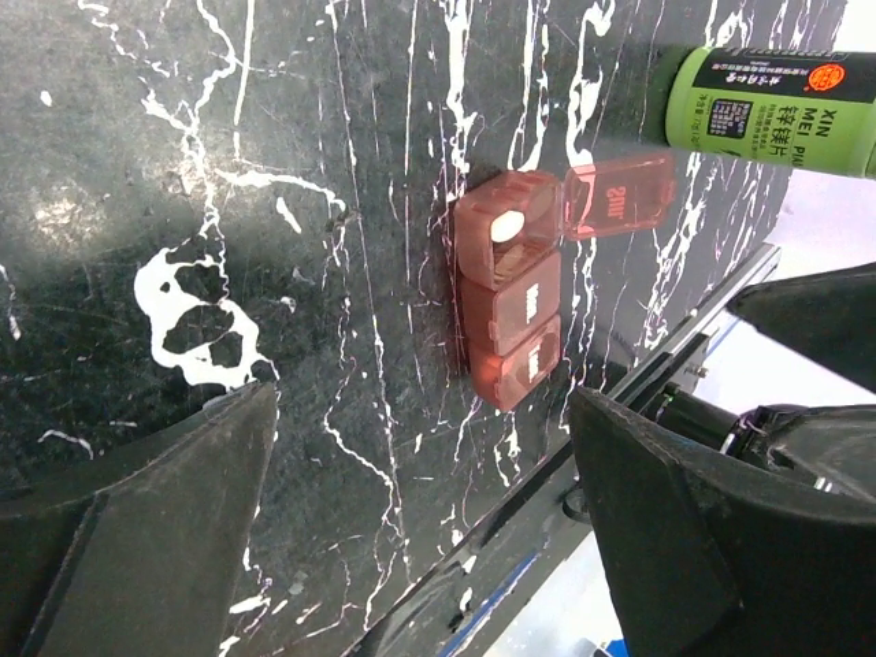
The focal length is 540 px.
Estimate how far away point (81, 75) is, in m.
0.095
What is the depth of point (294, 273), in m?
0.144
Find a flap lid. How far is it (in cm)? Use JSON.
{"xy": [623, 196], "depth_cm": 18.6}
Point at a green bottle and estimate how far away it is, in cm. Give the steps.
Location: (774, 111)
Endpoints: (769, 162), (773, 52)
Apparent size = sqrt((773 - 769)^2 + (162 - 52)^2) = 110 px
Actual size: about 4.8 cm
Distance = focal length * actual size / apparent size = 540 * 4.8 / 110 = 23.6 cm
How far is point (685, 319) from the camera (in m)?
0.442
